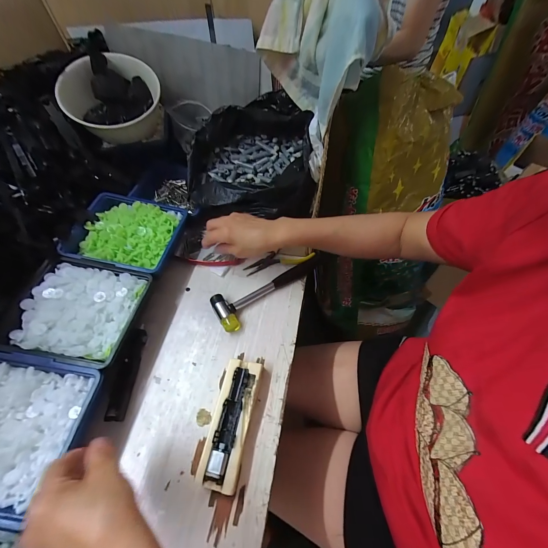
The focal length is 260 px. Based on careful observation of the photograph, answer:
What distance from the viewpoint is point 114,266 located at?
1.307 feet

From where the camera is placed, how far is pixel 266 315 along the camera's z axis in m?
0.407

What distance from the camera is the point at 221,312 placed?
391mm

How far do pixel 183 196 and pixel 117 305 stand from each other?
10.37 inches

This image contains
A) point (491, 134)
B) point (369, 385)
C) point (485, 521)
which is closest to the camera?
point (485, 521)

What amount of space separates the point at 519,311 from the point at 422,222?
0.597 feet

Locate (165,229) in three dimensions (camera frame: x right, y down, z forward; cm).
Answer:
(-18.7, -7.8, 44.4)

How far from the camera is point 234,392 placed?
33.1cm

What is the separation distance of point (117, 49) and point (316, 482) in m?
0.860

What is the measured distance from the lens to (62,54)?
478mm

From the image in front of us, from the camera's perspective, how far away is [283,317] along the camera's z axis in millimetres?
404

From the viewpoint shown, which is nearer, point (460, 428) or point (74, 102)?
point (460, 428)

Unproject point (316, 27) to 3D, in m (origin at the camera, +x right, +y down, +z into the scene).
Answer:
(0.064, -0.367, 0.382)

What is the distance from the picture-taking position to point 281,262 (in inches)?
18.01

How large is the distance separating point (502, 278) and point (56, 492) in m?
0.393

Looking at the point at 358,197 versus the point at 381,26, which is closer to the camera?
the point at 381,26

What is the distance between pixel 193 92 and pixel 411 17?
625mm

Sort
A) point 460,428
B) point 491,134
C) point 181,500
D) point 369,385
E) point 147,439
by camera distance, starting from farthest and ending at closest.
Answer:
point 491,134
point 369,385
point 147,439
point 181,500
point 460,428

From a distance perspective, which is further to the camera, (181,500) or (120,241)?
(120,241)

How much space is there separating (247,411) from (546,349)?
0.286 metres

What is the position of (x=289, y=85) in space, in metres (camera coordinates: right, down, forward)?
(0.029, -0.356, 0.485)

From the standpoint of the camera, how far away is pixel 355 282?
2.470 feet

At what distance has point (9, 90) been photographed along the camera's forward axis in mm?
425
